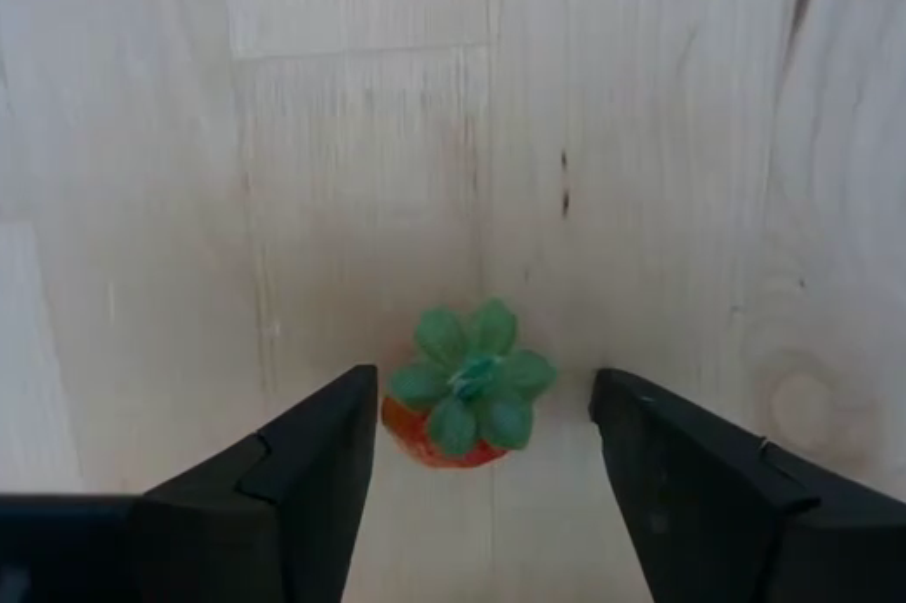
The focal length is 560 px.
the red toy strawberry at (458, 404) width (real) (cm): 2
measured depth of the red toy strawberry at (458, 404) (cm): 10
